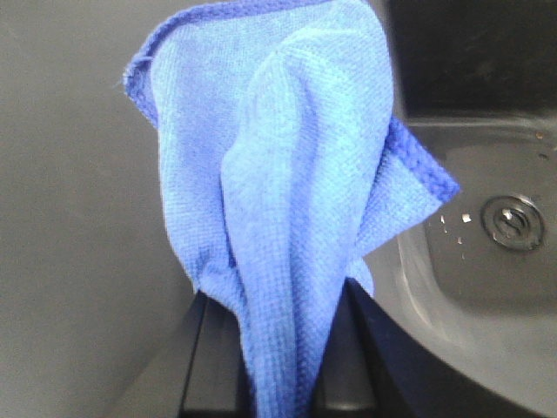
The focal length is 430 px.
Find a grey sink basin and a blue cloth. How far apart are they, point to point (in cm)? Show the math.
Grey sink basin: pixel (487, 297), depth ~ 64.0 cm
Blue cloth: pixel (287, 174), depth ~ 10.1 cm
Offset in the image plane ~ 34.3 cm
Depth offset = 64.0 - 10.1 = 53.9 cm
Distance = sqrt(offset in the image plane**2 + depth offset**2) = sqrt(34.3**2 + 53.9**2) = 63.9 cm
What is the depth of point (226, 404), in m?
0.072
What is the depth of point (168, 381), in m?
0.075
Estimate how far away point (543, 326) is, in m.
0.319
